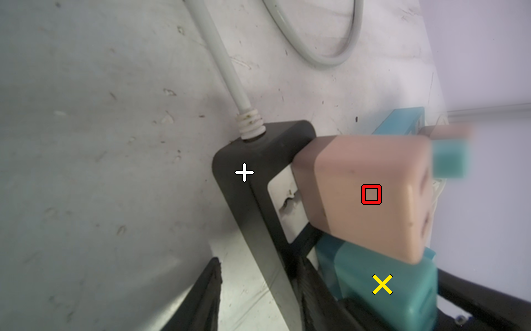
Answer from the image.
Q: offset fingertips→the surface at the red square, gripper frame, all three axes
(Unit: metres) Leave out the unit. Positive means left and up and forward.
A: (-0.038, 0.050, -0.009)
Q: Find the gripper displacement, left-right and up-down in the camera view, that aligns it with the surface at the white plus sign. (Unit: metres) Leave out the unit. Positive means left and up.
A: (0.006, 0.050)
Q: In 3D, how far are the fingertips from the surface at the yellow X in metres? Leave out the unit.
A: 0.054
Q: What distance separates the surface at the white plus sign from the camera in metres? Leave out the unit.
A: 0.076
